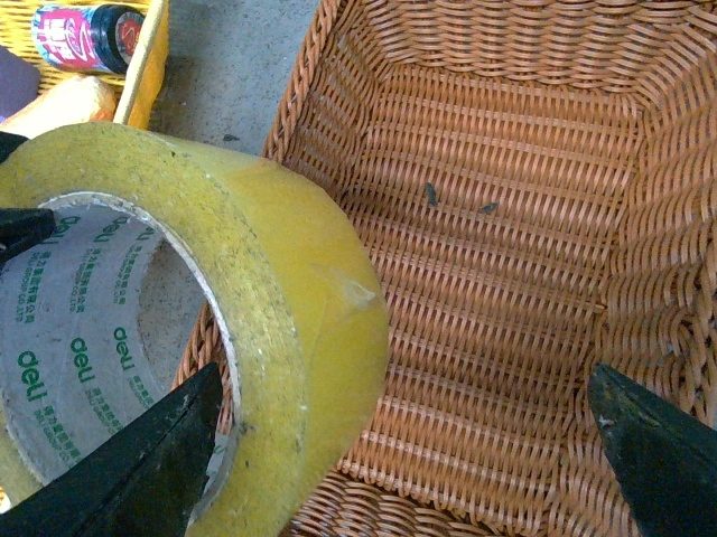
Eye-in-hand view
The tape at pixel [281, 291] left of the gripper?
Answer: yes
